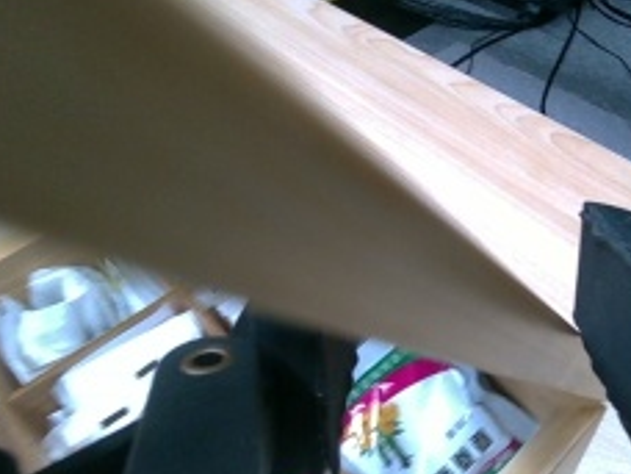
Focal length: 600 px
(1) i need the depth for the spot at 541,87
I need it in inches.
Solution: 57.4 inches.
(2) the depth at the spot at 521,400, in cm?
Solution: 21.6 centimeters.
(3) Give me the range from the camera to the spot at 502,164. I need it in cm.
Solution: 38.1 centimeters.
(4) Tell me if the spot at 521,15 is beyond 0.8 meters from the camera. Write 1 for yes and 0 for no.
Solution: 1
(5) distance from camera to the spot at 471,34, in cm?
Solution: 163.7 centimeters.
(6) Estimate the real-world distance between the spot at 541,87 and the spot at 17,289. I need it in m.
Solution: 1.423 meters.
